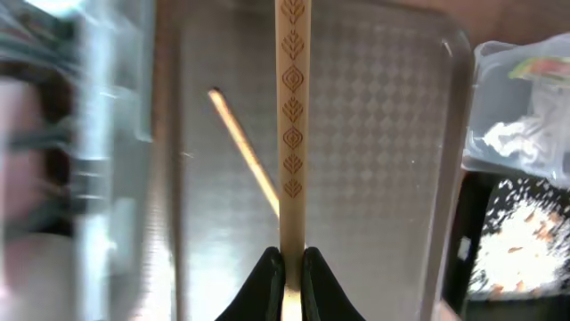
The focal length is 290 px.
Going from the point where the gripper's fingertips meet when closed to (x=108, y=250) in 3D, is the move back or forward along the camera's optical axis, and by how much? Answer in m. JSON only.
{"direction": "forward", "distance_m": 0.083}

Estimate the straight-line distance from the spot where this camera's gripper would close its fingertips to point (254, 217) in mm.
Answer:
179

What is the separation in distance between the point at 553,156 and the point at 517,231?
0.101 m

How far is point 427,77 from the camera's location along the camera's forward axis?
29.1 centimetres

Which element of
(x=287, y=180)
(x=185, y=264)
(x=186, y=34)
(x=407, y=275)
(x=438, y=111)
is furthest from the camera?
(x=407, y=275)

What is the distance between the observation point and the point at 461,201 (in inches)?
13.02

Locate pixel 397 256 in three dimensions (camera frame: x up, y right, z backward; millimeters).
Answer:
(-106, 123, -322)

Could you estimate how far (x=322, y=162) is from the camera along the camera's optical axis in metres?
0.279

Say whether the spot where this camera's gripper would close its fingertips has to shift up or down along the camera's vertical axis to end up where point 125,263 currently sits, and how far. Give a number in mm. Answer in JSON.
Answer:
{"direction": "down", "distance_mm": 38}

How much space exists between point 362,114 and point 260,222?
142 millimetres

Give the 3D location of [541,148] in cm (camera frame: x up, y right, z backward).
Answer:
(1.5, 28.6, -32.2)

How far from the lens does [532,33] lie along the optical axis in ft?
1.040

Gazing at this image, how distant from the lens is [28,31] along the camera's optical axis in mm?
191

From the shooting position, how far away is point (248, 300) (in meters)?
0.062

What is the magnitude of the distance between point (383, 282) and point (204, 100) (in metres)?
0.270

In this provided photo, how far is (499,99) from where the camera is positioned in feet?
1.010

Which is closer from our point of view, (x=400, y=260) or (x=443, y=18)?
(x=443, y=18)

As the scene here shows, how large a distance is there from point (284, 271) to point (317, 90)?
8.01 inches

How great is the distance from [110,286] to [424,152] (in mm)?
300

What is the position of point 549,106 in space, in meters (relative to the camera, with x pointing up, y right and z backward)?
(0.060, 0.290, -0.316)

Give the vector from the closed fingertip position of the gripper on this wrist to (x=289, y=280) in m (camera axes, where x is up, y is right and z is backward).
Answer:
(-0.003, 0.001, 0.005)

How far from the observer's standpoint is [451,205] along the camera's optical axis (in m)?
0.328

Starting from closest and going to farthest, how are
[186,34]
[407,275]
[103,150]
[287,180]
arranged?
[287,180]
[103,150]
[186,34]
[407,275]

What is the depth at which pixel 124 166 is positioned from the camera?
0.616 ft

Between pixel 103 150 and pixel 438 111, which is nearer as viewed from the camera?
pixel 103 150

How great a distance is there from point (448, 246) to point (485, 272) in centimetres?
7.7

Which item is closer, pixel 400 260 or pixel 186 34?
pixel 186 34
